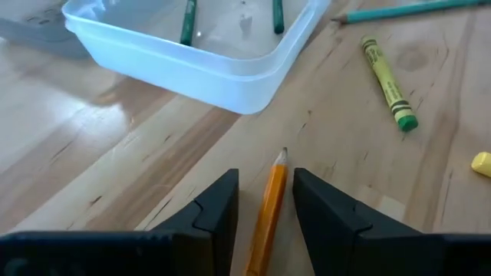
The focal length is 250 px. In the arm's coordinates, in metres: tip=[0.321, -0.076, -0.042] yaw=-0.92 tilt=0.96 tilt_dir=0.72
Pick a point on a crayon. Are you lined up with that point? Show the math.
Crayon: pixel (390, 80)
Going straight down, the gripper lands at: (270, 183)
Offset right in the picture ~ 0.069 m
Offset up in the picture ~ 0.058 m
Picture right, in the arm's axes = (cos(yaw), sin(yaw)) = (cos(-0.92), sin(-0.92)) = (0.606, -0.796)
Picture up, in the arm's axes = (-sin(yaw), cos(yaw)) = (0.796, 0.606)
Move = offset right * picture right + offset up * picture up = 0.069 * (0.606, -0.796) + 0.058 * (0.796, 0.606) = (0.088, -0.020) m
New position = tip + move = (0.321, -0.076) + (0.088, -0.020) = (0.409, -0.096) m
Distance to move = sqrt(0.088**2 + (-0.020)**2) = 0.090 m
Lined up (within 0.02 m)? 0.090 >= 0.02, so no
